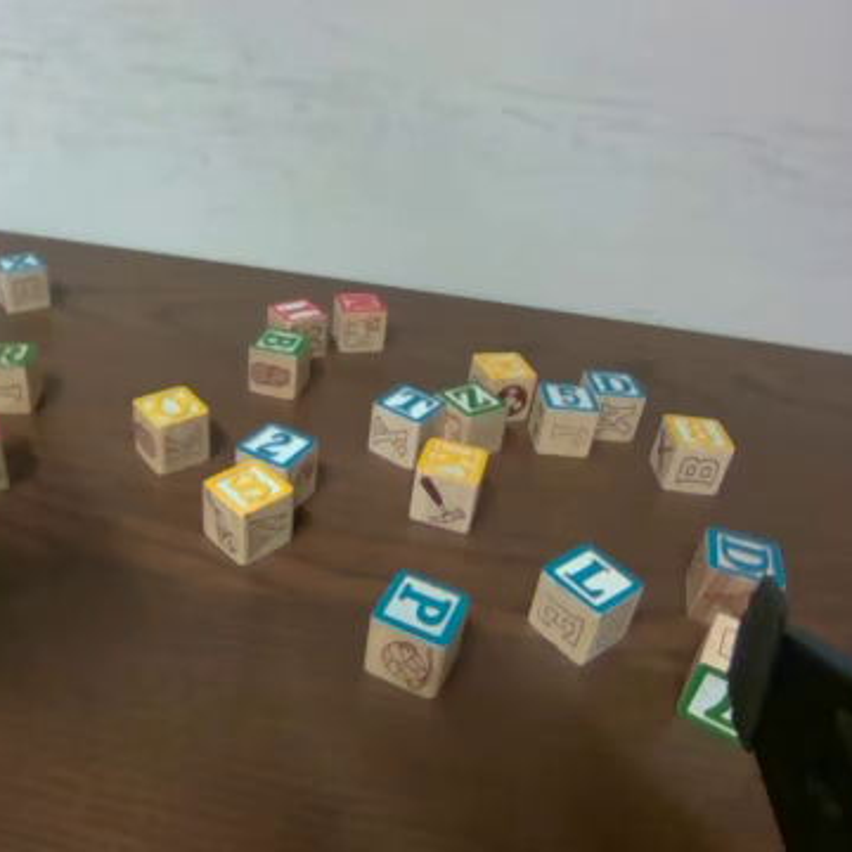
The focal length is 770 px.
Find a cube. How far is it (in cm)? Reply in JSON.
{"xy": [590, 592], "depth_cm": 30.1}
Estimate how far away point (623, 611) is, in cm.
30.5
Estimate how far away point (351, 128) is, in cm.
56.5
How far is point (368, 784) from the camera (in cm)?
26.0
